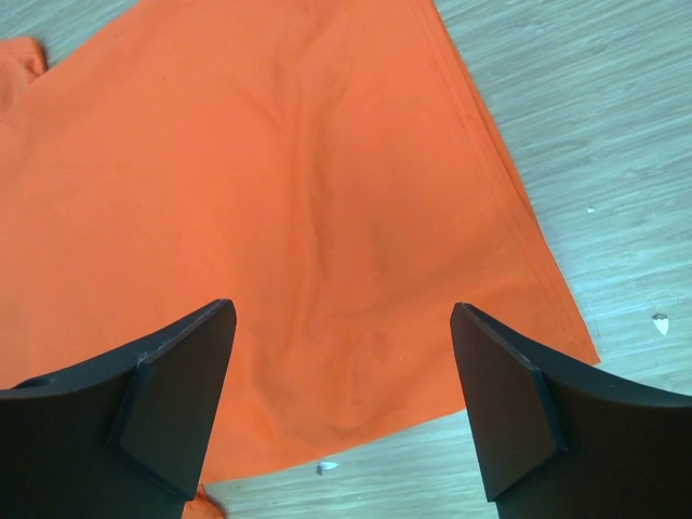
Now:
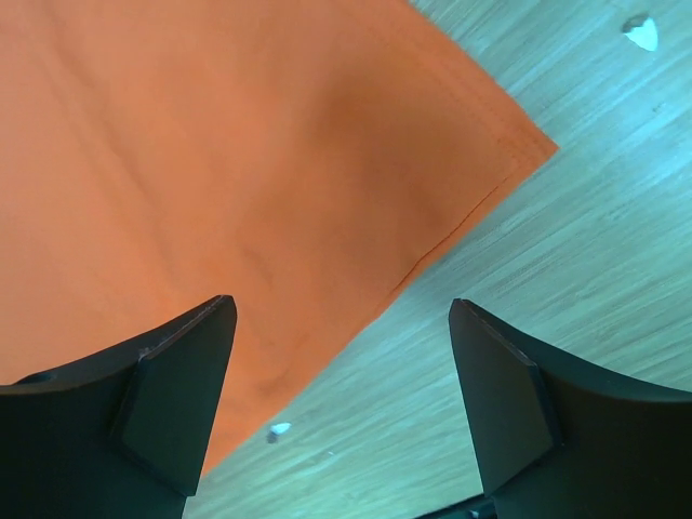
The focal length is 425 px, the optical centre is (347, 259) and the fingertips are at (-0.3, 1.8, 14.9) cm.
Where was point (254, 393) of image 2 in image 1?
[325, 432]
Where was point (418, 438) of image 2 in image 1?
[433, 509]
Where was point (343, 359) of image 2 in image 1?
[407, 432]
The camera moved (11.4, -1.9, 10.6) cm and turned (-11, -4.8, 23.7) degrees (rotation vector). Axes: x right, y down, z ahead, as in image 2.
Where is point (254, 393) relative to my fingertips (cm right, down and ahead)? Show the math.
Match in image 1: (325, 432)
Lens distortion: small
Without the rotation = (325, 432) rotated by (11, 4.8, -23.7) degrees = (412, 333)
Shift in x = 412 - 254 = 158 px
Pixels from centre = 412 - 347 = 65 px
Depth = (focal length * move right - pixels from centre * move ahead) / shift = (425 * 11.4 - 65 * 10.6) / 158 = (4845 - 689) / 158 = 4156 / 158 = 26.3 cm
Right of the camera = (x - centre x) * depth / focal length = (254 - 347) * 26.3 / 425 = -5.8 cm
Down from the camera = (y - centre y) * depth / focal length = (393 - 259) * 26.3 / 425 = 8.3 cm
Offset = (right, down, depth) - fingertips = (-5.8, 8.3, 26.3) - (-0.3, 1.8, 14.9) = (-5.5, 6.5, 11.4) cm
Between the fingers? no
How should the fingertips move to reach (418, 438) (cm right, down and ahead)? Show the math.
Match in image 1: (433, 509)
Lens distortion: small
Without the rotation = (433, 509) rotated by (11, 4.8, -23.7) degrees = (535, 359)
Shift in x = 535 - 418 = 117 px
Pixels from centre = 535 - 347 = 188 px
Depth = (focal length * move right - pixels from centre * move ahead) / shift = (425 * 11.4 - 188 * 10.6) / 117 = (4845 - 1992.8) / 117 = 2852.2 / 117 = 24.4 cm
Right of the camera = (x - centre x) * depth / focal length = (418 - 347) * 24.4 / 425 = 4.1 cm
Down from the camera = (y - centre y) * depth / focal length = (438 - 259) * 24.4 / 425 = 10.3 cm
Offset = (right, down, depth) - fingertips = (4.1, 10.3, 24.4) - (-0.3, 1.8, 14.9) = (4.4, 8.5, 9.5) cm
Between the fingers? no
